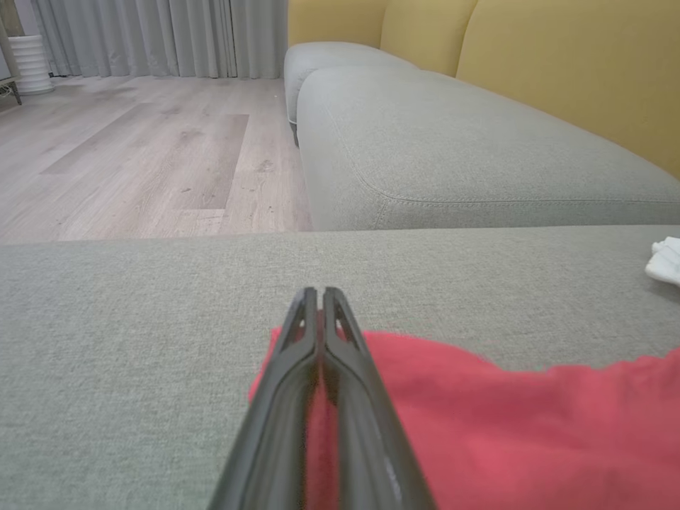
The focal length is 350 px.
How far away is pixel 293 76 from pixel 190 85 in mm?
1581

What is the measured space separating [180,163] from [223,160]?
166 millimetres

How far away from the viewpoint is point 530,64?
3.250 ft

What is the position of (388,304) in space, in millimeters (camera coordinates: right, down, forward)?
(28, 29, 205)

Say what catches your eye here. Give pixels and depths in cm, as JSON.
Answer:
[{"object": "pale wood floor", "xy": [112, 155], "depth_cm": 138.0}, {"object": "yellow backrest", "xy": [608, 86], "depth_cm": 75.8}]

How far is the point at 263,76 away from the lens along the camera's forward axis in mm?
3128

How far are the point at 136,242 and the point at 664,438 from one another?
334 mm

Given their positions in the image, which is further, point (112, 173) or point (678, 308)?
point (112, 173)

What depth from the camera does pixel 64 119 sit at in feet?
5.848

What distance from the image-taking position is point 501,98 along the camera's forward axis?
881 millimetres

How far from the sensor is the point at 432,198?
45.4cm

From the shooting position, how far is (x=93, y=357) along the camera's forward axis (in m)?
0.161

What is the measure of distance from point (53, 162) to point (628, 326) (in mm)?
1736

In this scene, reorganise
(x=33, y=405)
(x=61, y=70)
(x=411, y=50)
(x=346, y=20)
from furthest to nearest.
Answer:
(x=61, y=70) > (x=346, y=20) > (x=411, y=50) > (x=33, y=405)

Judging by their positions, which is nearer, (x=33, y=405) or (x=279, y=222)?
(x=33, y=405)

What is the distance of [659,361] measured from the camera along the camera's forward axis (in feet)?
0.549

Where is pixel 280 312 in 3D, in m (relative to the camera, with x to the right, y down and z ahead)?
(-0.034, 0.033, 0.195)

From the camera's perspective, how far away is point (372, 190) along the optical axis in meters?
0.479
